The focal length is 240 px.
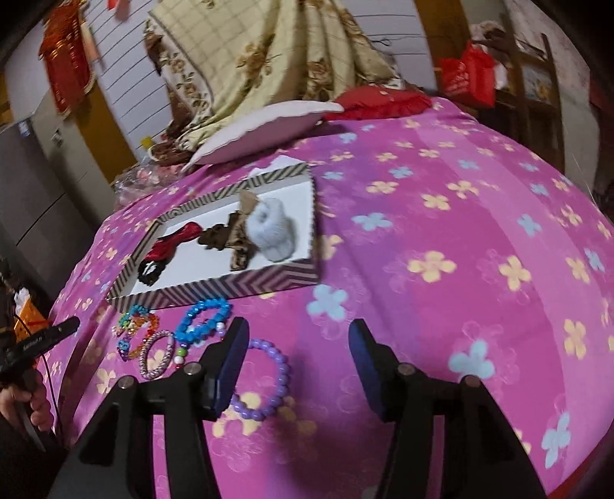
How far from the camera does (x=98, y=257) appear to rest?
1.850ft

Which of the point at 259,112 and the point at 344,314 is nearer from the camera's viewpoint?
the point at 344,314

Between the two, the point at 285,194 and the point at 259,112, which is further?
the point at 259,112

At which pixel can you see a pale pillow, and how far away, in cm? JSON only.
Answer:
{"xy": [261, 126], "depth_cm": 48.8}

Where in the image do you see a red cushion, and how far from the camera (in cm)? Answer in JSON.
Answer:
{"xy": [384, 101], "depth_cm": 51.6}

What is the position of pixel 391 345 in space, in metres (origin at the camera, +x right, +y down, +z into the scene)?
(0.071, 0.061, 0.156)

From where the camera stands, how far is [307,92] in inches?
31.07

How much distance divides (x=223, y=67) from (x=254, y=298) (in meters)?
1.07

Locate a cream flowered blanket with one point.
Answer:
(268,58)

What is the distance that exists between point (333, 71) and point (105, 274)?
42.85 inches

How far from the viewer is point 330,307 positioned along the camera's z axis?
0.20 metres

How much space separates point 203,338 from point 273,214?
0.486 feet

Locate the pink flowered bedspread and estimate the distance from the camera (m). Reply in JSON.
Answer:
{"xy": [460, 238], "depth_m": 0.200}

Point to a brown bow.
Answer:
(223,237)

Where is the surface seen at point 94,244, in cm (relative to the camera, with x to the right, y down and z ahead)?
(-77.3, -7.0, 64.9)

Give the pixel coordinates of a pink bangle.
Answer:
[155, 356]

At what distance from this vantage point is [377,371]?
0.252ft

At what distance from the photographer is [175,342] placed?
223 mm

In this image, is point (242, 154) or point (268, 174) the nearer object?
point (268, 174)

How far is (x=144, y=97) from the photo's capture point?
33.51 inches

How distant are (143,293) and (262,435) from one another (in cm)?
21.7

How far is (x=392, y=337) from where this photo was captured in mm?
161

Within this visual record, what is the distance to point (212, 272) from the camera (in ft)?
0.95
